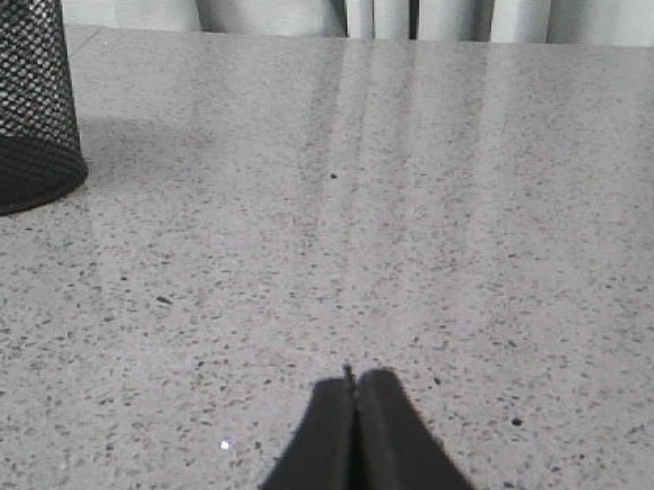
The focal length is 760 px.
the spot at pixel (5, 138) distance to camera ... 0.313 metres
the spot at pixel (158, 138) distance to camera ... 0.398 metres
the spot at pixel (55, 284) distance to camera ... 0.277 metres
the spot at pixel (410, 288) distance to camera ... 0.278 metres
the spot at pixel (380, 151) distance to camera ... 0.390 metres
the spot at pixel (222, 384) distance to camera ... 0.231 metres
the spot at pixel (57, 224) camera range ... 0.315 metres
est. distance the spot at pixel (57, 224) to the spot at pixel (158, 138) ... 0.098 metres
